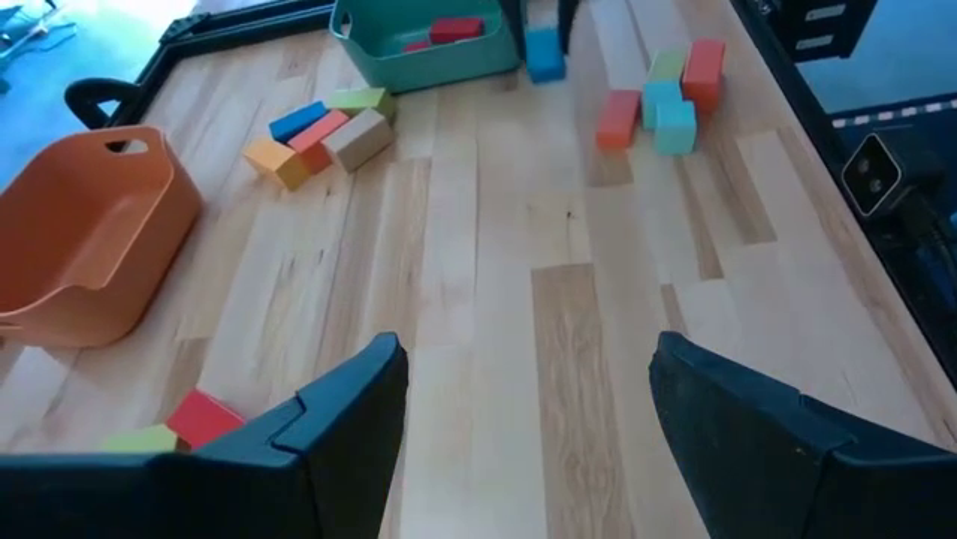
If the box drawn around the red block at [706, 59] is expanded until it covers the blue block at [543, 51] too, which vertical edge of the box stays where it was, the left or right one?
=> right
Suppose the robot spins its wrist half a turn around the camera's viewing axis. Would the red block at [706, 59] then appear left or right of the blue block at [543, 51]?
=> left
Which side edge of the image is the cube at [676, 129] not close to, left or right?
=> left
